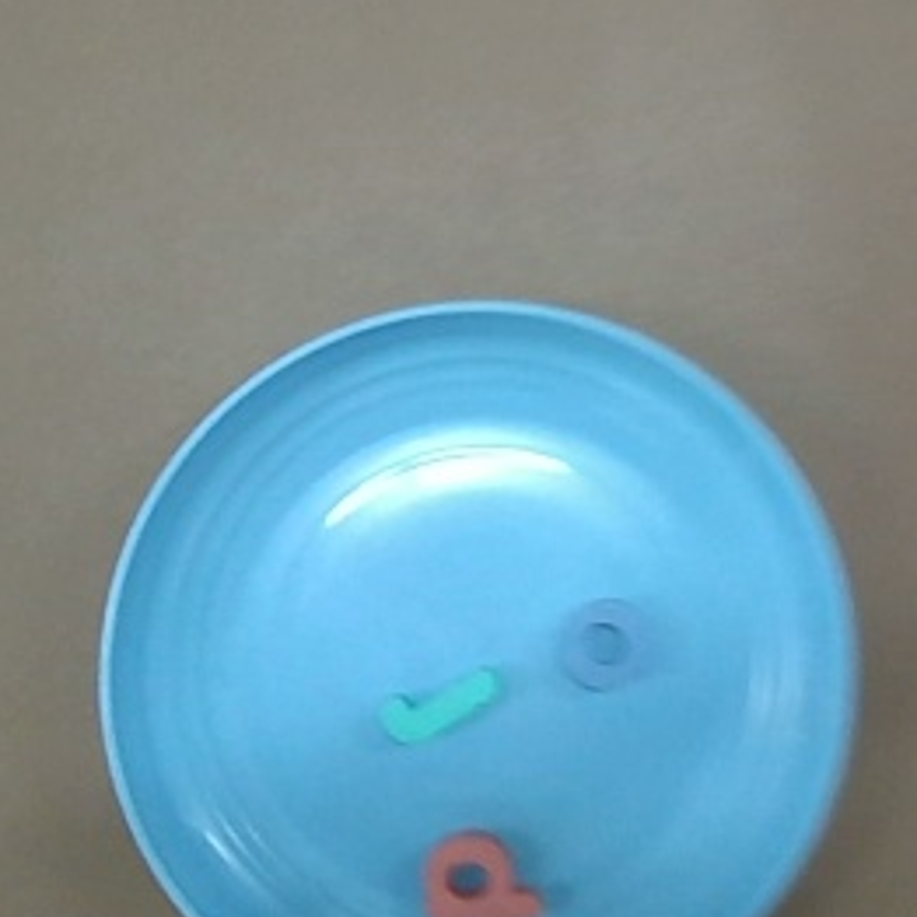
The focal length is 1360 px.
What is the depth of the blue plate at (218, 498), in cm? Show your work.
Real span: about 20.0 cm
Opposite edges: (99, 675), (859, 675)
Span in the image = 859 - 99 = 760 px
Distance from the camera = focal length * real span / span in the image = 1360 * 20.0 / 760 = 35.8 cm
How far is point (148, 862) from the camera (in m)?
0.370
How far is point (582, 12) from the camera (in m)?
0.386
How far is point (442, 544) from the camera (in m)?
0.374
